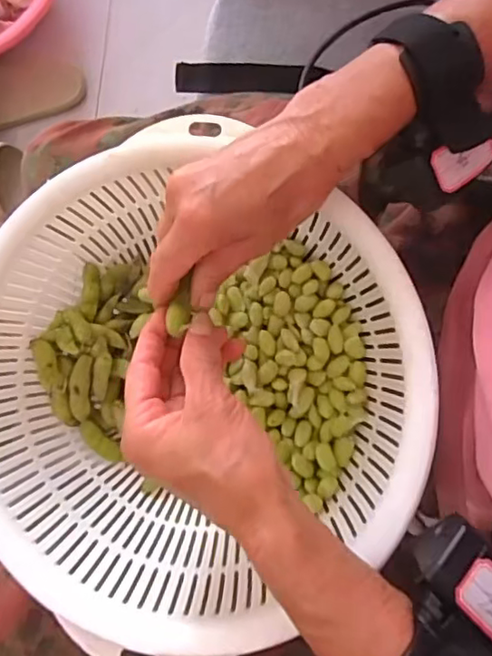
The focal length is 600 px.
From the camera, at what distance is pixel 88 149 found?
1.354ft

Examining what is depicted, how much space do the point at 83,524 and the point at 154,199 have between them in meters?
0.210

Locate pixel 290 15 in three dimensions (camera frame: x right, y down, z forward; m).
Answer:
(0.034, -0.250, 0.440)

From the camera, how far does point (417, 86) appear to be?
27.9 cm

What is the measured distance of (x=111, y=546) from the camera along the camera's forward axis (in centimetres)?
38.8

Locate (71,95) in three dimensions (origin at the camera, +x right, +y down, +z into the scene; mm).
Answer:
(-267, -356, 833)

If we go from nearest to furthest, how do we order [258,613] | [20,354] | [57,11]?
[258,613]
[20,354]
[57,11]

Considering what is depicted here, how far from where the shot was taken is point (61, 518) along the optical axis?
1.259ft

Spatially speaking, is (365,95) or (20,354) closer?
(365,95)

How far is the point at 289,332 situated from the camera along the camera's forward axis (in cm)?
38.1

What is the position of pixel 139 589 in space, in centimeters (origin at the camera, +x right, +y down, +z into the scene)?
(-6.3, 14.3, 36.5)

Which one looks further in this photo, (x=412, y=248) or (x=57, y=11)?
(x=57, y=11)

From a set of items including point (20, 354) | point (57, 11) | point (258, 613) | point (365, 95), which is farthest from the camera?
point (57, 11)

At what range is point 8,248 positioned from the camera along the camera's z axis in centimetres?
35.1

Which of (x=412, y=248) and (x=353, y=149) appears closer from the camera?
(x=353, y=149)

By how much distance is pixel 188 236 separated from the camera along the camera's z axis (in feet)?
0.925

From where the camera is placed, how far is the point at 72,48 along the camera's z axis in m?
0.841

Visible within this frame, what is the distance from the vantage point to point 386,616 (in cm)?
28.4

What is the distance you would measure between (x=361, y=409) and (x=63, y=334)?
193 mm

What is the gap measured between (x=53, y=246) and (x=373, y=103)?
22.0 centimetres

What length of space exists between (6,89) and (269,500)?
2.470ft

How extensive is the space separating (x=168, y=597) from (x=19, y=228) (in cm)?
22.9

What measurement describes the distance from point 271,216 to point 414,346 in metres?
0.105
